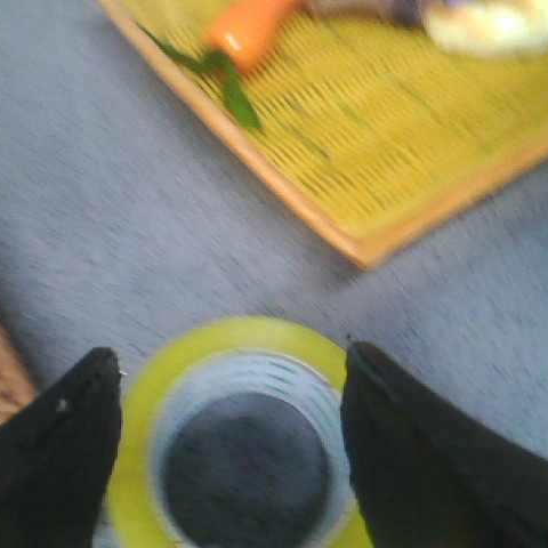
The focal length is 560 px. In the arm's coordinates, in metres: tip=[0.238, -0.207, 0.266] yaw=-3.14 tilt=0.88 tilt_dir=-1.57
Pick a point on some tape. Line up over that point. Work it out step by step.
Tape: at (162, 396)
Where the gripper would land: (214, 500)
Gap right in the picture ≈ -0.023 m
Gap up in the picture ≈ 0.034 m
Picture right, in the arm's axes = (cos(yaw), sin(yaw)) = (cos(-3.14), sin(-3.14)) = (-1.000, -0.002)
Picture up, in the arm's axes = (-sin(yaw), cos(yaw)) = (0.002, -1.000)
Move = gap right · picture right + gap up · picture up = -0.023 · (-1.000, -0.002) + 0.034 · (0.002, -1.000) = (0.023, -0.034) m
New position = tip + move = (0.238, -0.207) + (0.023, -0.034) = (0.261, -0.241) m
Length of the move = √(0.023² + (-0.034)²) = 0.041 m
Already lined up (within 0.02 m)? 0.041 ≥ 0.02, so no
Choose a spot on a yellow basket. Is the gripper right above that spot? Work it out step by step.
Yellow basket: at (387, 131)
Where the gripper would land: (214, 500)
Gap right in the picture ≈ 0.104 m
Gap up in the picture ≈ 0.220 m
Picture right, in the arm's axes = (cos(yaw), sin(yaw)) = (cos(-3.14), sin(-3.14)) = (-1.000, -0.002)
Picture up, in the arm's axes = (-sin(yaw), cos(yaw)) = (0.002, -1.000)
Move = gap right · picture right + gap up · picture up = 0.104 · (-1.000, -0.002) + 0.220 · (0.002, -1.000) = (-0.104, -0.220) m
New position = tip + move = (0.238, -0.207) + (-0.104, -0.220) = (0.134, -0.427) m
Length of the move = √((-0.104)² + (-0.220)²) = 0.243 m
Lined up (within 0.02 m)? 0.243 ≥ 0.02, so no
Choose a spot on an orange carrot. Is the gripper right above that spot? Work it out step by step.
Orange carrot: at (246, 29)
Where the gripper would land: (214, 500)
Gap right in the picture ≈ 0.010 m
Gap up in the picture ≈ 0.275 m
Picture right, in the arm's axes = (cos(yaw), sin(yaw)) = (cos(-3.14), sin(-3.14)) = (-1.000, -0.002)
Picture up, in the arm's axes = (-sin(yaw), cos(yaw)) = (0.002, -1.000)
Move = gap right · picture right + gap up · picture up = 0.010 · (-1.000, -0.002) + 0.275 · (0.002, -1.000) = (-0.009, -0.275) m
New position = tip + move = (0.238, -0.207) + (-0.009, -0.275) = (0.229, -0.482) m
Length of the move = √((-0.009)² + (-0.275)²) = 0.275 m
Lined up (within 0.02 m)? 0.275 ≥ 0.02, so no
